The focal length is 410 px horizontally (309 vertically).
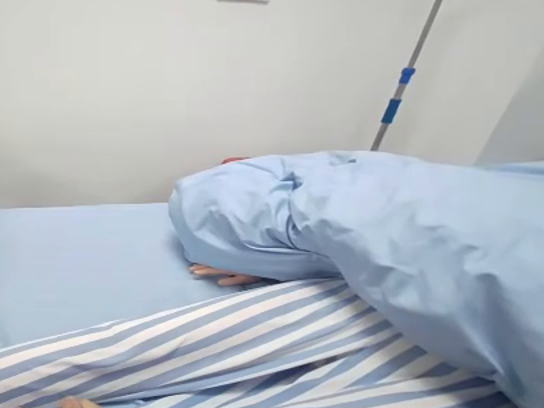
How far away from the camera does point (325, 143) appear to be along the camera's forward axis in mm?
1617

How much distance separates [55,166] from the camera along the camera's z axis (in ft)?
4.311

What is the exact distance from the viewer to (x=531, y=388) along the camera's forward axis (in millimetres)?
436

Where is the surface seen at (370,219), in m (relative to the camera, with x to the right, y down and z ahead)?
(0.109, 0.025, 0.560)

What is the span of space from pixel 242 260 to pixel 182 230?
13.7 cm

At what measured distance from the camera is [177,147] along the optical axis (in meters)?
1.380

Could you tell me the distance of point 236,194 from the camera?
28.43 inches

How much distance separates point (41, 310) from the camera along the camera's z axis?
610mm

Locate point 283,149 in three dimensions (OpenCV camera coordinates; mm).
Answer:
(26, -262, 1580)

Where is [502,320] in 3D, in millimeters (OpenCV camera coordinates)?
(190, 135, 442)

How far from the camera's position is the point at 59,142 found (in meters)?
1.286

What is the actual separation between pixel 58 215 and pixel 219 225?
0.475 m

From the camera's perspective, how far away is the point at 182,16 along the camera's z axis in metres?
1.274

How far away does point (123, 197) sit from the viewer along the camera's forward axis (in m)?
1.490
